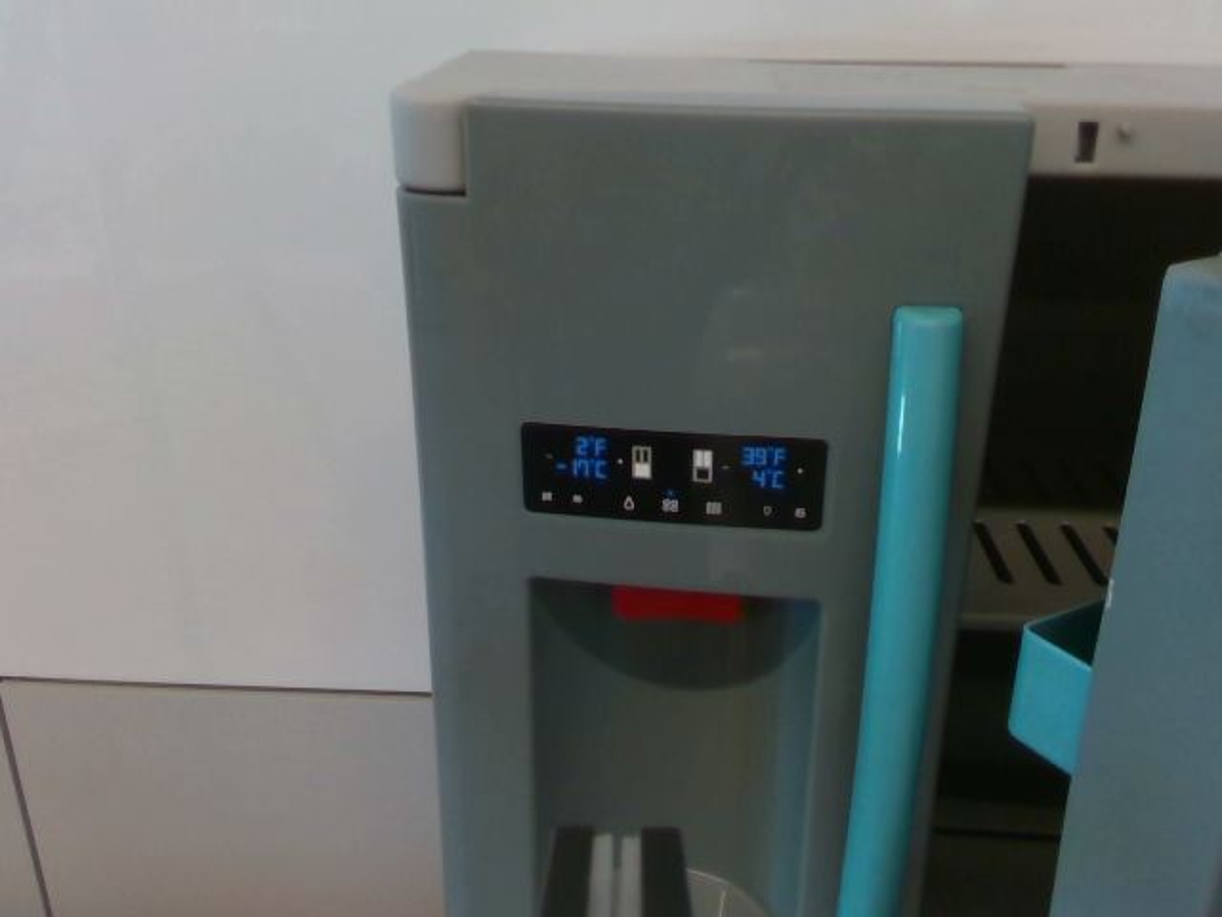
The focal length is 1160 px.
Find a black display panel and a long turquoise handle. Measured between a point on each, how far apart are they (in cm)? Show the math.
Black display panel: at (673, 474), depth ≈ 34.2 cm
Long turquoise handle: at (902, 612), depth ≈ 33.7 cm
Offset across the image ≈ 7.7 cm
Depth offset = 34.2 - 33.7 = 0.5 cm
Total distance = sqrt(offset across the image^2 + depth offset^2) = sqrt(7.7^2 + 0.5^2) = 7.7 cm
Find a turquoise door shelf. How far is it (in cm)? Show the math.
Location: (1060, 681)
Edges: (1040, 752), (1064, 611)
Span in pixels = sqrt((1064 - 1040)^2 + (752 - 611)^2) = 143 px
True span ≈ 4.1 cm
Distance = focal length * true span / span in pixels = 1160 * 4.1 / 143 = 33.3 cm
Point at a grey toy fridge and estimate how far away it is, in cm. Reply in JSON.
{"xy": [707, 249], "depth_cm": 31.4}
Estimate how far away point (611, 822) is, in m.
0.434
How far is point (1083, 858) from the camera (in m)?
0.325
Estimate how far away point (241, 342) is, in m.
0.570
